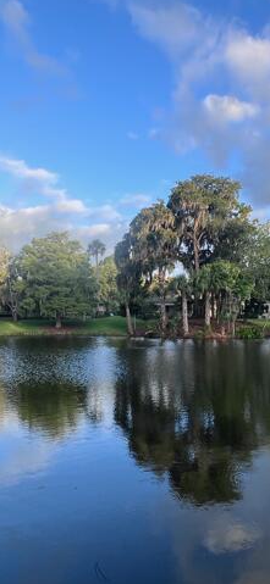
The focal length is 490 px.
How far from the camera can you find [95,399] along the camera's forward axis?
2009 cm

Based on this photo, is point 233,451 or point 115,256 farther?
point 115,256

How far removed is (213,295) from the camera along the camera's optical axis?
63.3 m

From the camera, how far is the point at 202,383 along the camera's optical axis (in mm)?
23089

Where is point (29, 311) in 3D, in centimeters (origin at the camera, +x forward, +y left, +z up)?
(7276, 1542, -289)

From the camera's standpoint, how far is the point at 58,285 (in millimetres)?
69245

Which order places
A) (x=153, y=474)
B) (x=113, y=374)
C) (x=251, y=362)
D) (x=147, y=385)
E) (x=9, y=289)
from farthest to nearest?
1. (x=9, y=289)
2. (x=251, y=362)
3. (x=113, y=374)
4. (x=147, y=385)
5. (x=153, y=474)

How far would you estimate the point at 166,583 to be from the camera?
653 cm

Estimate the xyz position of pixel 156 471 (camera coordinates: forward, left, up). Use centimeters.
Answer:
(1115, -50, -406)

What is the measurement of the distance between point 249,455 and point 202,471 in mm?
1807

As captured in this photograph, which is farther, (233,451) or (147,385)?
(147,385)

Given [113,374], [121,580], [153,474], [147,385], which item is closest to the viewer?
[121,580]

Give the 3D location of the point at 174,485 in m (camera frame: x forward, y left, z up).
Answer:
(10.12, -0.80, -3.99)

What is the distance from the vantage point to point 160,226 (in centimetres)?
5748

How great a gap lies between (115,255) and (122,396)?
1663 inches

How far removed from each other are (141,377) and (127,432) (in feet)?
36.7

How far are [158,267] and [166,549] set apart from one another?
5370cm

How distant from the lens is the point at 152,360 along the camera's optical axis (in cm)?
3435

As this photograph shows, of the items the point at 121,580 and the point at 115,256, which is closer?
the point at 121,580

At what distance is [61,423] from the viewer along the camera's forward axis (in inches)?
621

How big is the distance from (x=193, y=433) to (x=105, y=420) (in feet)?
11.5

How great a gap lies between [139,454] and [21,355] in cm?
2693

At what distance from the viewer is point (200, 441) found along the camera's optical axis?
13252mm
